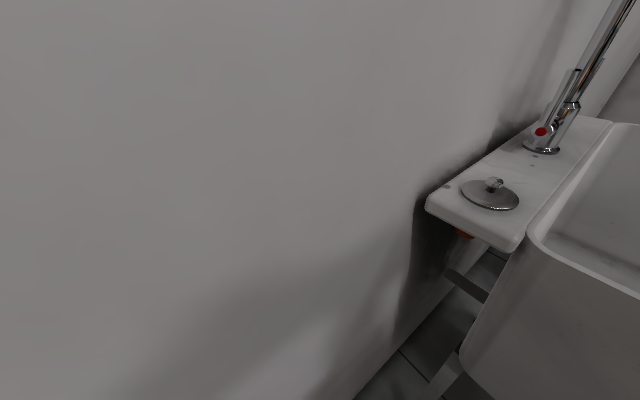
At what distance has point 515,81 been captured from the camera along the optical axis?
387 mm

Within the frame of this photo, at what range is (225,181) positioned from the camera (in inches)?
5.85

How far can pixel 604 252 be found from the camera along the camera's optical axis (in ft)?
1.99

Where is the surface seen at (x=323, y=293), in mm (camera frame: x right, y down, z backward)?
(5, 122, -306)

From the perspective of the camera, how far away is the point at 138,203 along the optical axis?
0.405ft

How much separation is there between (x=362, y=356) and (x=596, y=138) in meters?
0.69

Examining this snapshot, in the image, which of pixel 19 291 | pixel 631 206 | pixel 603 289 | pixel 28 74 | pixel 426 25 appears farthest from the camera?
pixel 631 206

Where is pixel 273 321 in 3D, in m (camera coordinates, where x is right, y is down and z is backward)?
(-0.052, 0.135, -0.261)

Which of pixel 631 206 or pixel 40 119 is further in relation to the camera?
pixel 631 206

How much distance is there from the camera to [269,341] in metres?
0.28

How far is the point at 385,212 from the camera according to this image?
31.0 centimetres

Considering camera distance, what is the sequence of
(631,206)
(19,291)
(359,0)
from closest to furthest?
(19,291)
(359,0)
(631,206)

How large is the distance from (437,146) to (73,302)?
14.54 inches

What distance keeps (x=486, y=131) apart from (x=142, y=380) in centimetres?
55.0

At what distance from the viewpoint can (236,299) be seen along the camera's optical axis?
206 mm

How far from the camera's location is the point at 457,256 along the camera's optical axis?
0.82 meters

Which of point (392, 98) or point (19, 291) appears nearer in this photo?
point (19, 291)

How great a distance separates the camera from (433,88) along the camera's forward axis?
0.25 metres

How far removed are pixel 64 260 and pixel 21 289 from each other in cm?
2.0

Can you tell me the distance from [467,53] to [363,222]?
21.8 cm

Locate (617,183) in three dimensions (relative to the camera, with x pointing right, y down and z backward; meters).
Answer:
(0.693, -0.038, -0.548)

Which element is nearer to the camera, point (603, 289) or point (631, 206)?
point (603, 289)

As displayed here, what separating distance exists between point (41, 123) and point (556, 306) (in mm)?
428
